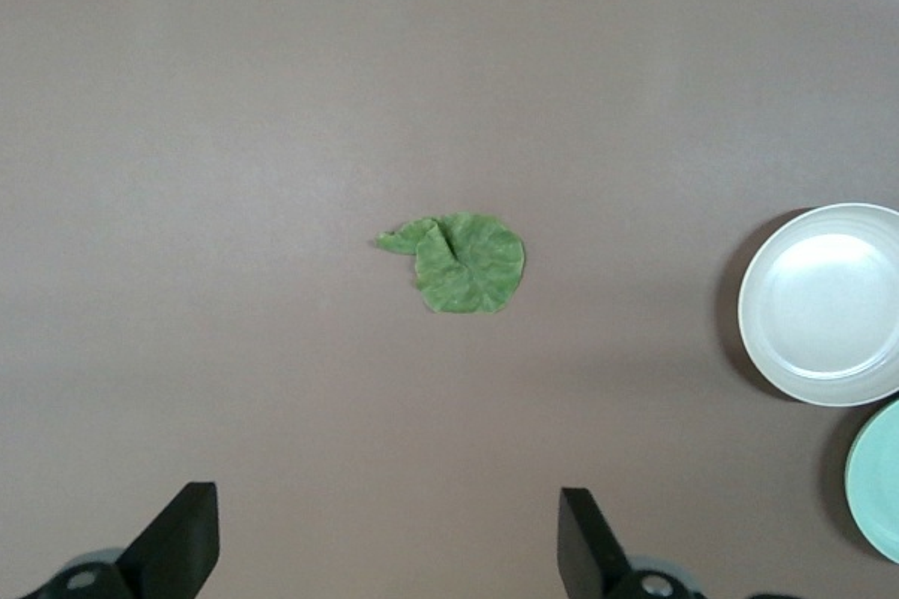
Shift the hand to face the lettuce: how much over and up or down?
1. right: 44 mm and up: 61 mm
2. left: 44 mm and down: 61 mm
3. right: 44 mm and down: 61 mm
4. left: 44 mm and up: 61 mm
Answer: 1.
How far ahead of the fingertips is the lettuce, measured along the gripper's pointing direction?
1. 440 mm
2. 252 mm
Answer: 1.
